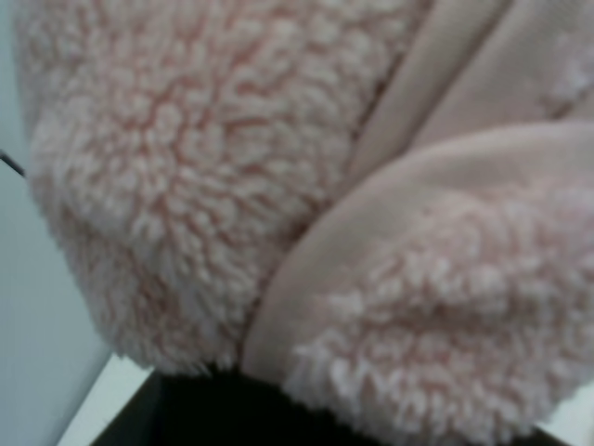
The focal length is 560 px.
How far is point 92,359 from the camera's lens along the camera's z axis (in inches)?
17.50

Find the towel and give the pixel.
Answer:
[187,186]

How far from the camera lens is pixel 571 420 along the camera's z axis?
34.7 cm

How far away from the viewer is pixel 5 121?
58.1 centimetres

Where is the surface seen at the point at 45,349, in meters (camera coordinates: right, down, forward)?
(-0.206, 0.099, 0.456)

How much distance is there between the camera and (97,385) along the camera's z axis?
43.2 cm

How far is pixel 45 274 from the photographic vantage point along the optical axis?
48.6cm

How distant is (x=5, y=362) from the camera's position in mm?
453

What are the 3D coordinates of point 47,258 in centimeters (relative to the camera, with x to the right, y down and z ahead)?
(-22.0, 2.8, 49.2)

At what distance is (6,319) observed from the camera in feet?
1.543

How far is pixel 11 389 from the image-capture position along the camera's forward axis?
1.449 feet
